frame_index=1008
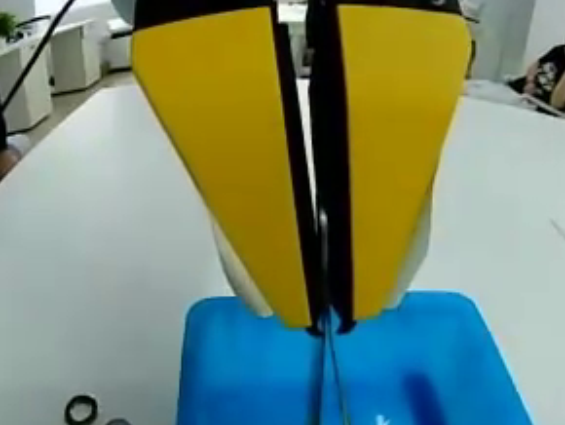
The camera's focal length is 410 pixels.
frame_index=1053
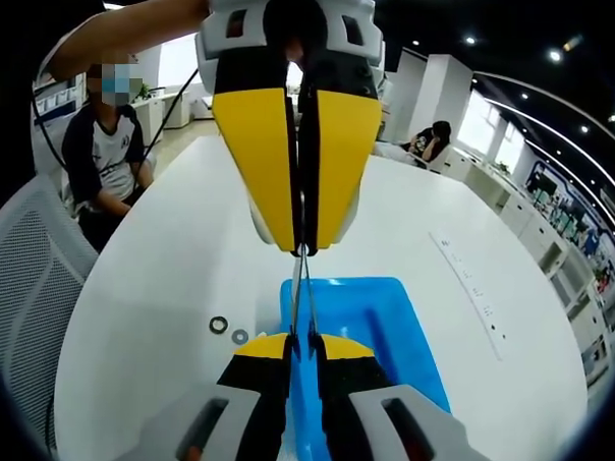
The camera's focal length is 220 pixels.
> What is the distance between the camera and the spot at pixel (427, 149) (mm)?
1843 mm
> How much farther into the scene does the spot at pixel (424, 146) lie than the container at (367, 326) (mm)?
1701 mm
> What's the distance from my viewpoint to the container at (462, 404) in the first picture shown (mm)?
143 mm
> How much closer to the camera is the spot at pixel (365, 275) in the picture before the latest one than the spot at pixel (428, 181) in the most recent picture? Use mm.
620 mm
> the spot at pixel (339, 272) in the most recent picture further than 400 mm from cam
no
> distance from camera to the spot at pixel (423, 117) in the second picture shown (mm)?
3286 mm
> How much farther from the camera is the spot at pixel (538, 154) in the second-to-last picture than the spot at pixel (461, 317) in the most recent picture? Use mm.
262 mm
